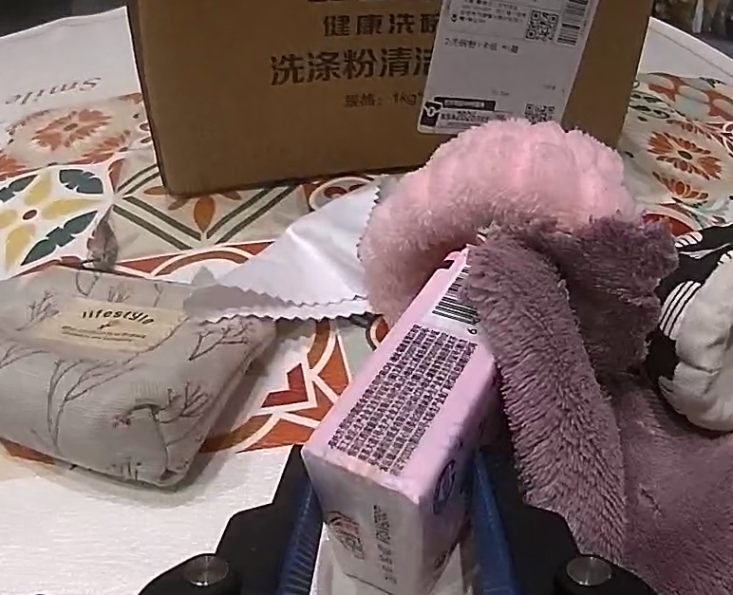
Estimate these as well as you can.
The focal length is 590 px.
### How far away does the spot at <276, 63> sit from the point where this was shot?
21.6 cm.

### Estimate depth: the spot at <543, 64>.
23.9 cm.

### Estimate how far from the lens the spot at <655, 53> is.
46.5 cm.

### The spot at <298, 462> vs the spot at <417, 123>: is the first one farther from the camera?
No.

